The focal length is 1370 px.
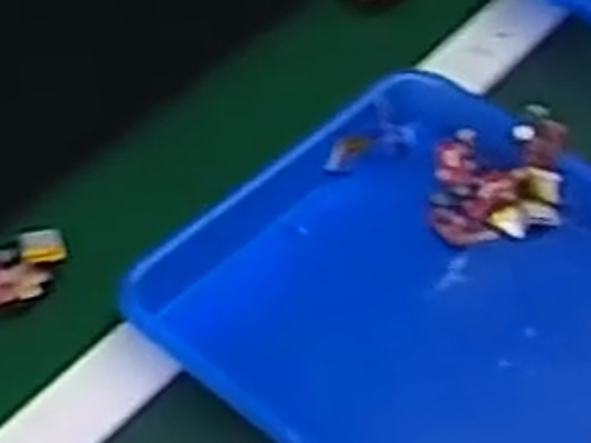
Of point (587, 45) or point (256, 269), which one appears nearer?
point (256, 269)

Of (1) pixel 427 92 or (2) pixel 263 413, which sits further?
(1) pixel 427 92

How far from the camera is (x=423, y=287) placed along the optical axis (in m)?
0.713

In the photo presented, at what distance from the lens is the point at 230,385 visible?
629mm

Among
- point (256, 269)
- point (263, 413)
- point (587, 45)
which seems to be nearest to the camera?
point (263, 413)

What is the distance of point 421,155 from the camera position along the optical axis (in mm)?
764

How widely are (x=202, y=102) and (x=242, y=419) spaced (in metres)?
0.438

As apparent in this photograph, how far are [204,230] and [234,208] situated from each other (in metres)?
0.029

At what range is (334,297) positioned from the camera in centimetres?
69.4

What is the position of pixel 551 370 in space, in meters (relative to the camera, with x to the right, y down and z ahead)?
(0.125, 0.073, 0.671)

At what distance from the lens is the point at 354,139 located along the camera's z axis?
757mm

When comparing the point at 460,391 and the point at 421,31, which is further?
the point at 421,31

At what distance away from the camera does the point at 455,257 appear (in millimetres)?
729

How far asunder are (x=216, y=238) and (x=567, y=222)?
189mm

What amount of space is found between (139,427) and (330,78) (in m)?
0.388

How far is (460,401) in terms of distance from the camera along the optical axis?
663 millimetres

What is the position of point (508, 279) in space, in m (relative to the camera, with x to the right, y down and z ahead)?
(0.111, 0.030, 0.716)

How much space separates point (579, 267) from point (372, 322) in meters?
0.123

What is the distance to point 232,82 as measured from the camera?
0.990m

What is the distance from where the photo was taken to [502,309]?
70.5cm

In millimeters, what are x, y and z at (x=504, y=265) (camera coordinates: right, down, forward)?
(110, 23, 721)

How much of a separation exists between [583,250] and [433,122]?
0.110m

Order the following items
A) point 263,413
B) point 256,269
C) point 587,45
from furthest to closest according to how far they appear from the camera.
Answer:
point 587,45 > point 256,269 > point 263,413
